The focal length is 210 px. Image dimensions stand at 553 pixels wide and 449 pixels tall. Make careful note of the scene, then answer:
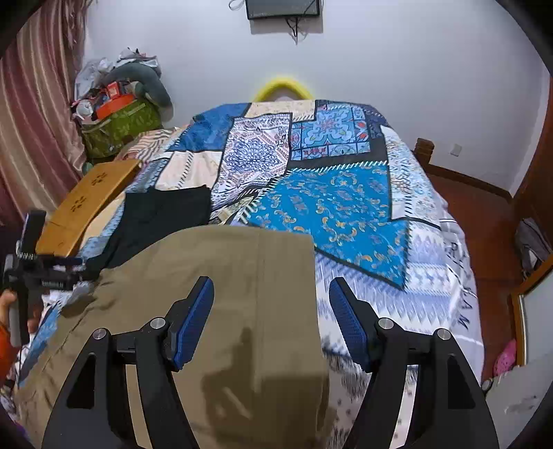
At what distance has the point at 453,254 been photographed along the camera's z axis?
26.5 cm

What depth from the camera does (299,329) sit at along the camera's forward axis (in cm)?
18.9

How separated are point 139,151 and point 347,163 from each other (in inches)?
32.68

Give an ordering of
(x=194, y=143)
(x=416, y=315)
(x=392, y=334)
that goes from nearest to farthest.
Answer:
(x=392, y=334), (x=416, y=315), (x=194, y=143)

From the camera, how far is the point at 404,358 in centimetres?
5.1

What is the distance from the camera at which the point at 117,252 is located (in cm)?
36.4

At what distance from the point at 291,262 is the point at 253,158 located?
0.35 m

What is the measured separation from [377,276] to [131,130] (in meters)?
1.62

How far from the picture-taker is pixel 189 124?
69.2 centimetres

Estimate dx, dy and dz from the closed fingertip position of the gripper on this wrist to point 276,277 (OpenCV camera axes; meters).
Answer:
(0.005, 0.014, 0.092)

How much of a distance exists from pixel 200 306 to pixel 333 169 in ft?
1.38

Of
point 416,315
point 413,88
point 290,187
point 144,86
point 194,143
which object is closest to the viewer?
point 416,315

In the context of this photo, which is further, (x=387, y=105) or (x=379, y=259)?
(x=387, y=105)

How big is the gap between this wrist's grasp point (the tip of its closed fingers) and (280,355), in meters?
0.08

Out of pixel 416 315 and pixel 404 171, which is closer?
pixel 416 315

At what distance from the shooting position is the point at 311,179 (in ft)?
1.34

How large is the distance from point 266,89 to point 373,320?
1.40 metres

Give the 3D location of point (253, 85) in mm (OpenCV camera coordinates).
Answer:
(-115, -924, 1150)

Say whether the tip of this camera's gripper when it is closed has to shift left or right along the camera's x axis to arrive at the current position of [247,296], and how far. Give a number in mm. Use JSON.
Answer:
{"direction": "left", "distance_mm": 23}

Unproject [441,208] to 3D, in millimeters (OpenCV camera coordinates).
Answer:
(331, -40, 316)

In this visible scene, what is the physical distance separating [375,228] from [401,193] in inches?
4.05

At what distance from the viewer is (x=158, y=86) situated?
1126 millimetres

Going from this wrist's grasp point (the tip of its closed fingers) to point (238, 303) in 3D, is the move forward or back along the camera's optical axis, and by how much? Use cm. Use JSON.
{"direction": "forward", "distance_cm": 6.4}

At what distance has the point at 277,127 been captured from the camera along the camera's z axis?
0.53 metres

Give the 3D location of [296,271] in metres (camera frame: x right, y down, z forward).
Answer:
(0.027, 0.047, 0.230)

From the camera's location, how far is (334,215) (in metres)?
0.31

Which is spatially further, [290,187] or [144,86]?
[144,86]
